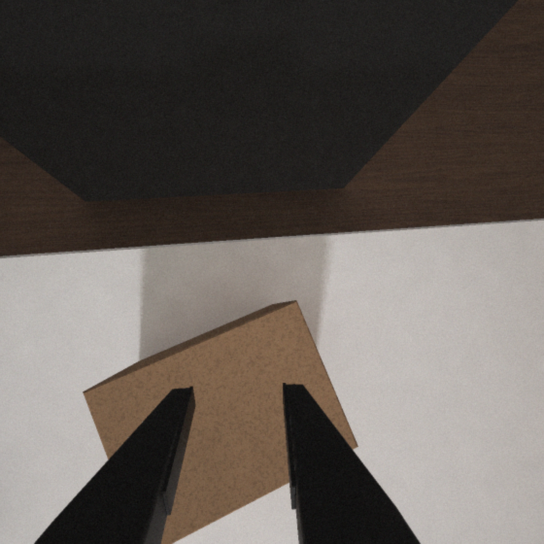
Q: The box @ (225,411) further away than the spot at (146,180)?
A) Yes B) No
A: B
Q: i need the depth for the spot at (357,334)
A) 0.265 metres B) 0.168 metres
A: A
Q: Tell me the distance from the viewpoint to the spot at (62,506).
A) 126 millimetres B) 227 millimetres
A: B
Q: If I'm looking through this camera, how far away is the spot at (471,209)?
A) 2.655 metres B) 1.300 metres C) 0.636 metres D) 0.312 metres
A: B
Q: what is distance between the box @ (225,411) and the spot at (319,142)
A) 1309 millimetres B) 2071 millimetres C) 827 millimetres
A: C
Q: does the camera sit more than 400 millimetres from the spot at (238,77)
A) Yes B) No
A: A
